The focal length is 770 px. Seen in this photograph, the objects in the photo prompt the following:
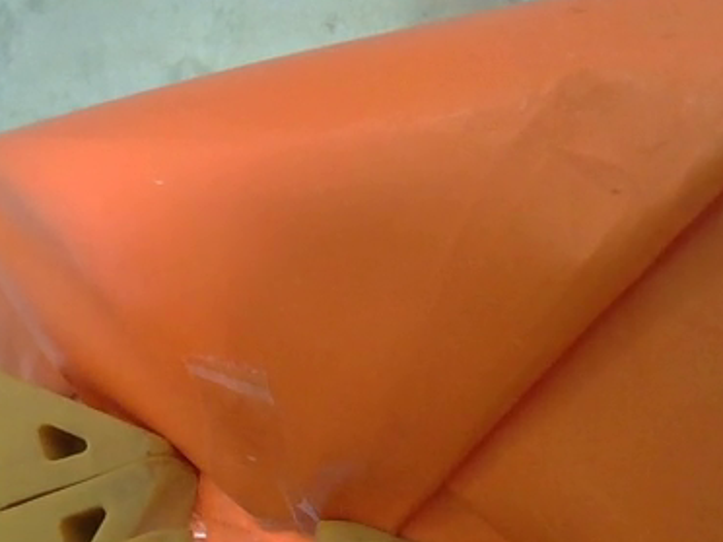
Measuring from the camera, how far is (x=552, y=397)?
70 millimetres

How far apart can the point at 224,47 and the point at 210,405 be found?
0.236 meters

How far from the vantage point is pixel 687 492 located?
2.55 inches

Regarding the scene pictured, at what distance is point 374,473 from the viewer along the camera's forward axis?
0.273ft

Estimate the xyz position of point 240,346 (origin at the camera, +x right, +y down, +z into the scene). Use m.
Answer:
(-0.014, 0.009, 0.088)

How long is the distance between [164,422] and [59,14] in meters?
0.337

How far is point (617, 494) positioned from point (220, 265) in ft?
0.150

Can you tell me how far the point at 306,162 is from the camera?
7.5 cm

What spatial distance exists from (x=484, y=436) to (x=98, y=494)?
1.96 inches

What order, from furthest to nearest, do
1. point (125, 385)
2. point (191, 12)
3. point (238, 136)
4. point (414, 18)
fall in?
point (191, 12), point (414, 18), point (125, 385), point (238, 136)

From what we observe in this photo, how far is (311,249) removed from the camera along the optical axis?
0.077m

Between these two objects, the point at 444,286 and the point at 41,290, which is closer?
the point at 444,286

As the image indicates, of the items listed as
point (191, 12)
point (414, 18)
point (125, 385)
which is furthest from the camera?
point (191, 12)

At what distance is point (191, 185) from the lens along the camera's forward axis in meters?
0.085

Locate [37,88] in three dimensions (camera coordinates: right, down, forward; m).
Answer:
(-0.181, -0.103, 0.409)

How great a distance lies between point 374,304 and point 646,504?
0.094 feet

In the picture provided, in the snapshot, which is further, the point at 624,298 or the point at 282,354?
the point at 282,354

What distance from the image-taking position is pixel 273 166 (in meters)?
0.078

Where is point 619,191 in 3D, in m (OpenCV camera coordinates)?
(0.019, -0.006, 0.059)

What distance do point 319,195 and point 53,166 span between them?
0.046 meters

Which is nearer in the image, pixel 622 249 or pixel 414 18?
pixel 622 249

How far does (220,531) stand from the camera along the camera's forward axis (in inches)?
4.07

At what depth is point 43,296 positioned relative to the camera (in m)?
0.110
